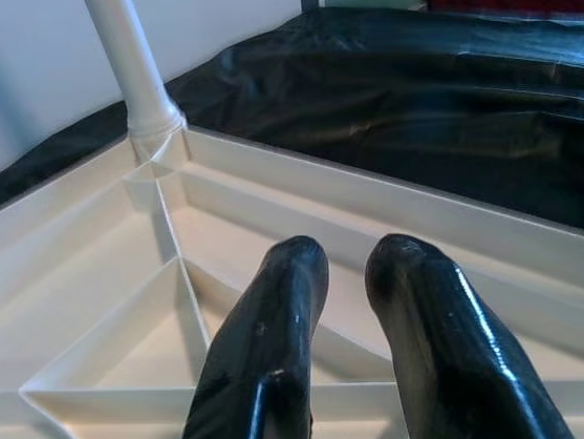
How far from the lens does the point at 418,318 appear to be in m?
0.068

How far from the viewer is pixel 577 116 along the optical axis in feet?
1.279

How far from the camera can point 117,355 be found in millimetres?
199

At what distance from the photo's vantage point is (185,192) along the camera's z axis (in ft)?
1.045

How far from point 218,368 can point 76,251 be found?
0.252 metres

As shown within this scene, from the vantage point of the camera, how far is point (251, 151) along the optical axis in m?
0.307

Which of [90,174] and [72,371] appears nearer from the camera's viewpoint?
[72,371]

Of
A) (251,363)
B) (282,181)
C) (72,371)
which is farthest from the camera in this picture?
(282,181)

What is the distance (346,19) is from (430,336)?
855 millimetres

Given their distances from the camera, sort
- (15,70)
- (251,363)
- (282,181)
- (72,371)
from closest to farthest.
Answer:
(251,363) → (72,371) → (282,181) → (15,70)

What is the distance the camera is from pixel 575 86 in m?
0.451

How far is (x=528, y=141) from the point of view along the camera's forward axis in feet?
1.213

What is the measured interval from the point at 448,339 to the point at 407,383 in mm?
16

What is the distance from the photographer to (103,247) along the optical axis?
11.08 inches

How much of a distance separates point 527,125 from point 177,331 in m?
0.361

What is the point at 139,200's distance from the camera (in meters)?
0.311

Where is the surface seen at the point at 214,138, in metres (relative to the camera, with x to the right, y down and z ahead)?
(-0.058, -0.062, 0.326)

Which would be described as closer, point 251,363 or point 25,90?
point 251,363

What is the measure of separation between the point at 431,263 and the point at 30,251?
0.886ft

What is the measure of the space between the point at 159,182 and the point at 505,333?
283 mm

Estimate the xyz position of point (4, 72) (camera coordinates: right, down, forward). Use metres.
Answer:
(-0.297, -0.152, 0.452)

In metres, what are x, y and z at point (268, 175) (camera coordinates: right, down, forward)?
(-0.016, -0.031, 0.304)

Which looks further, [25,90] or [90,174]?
[25,90]
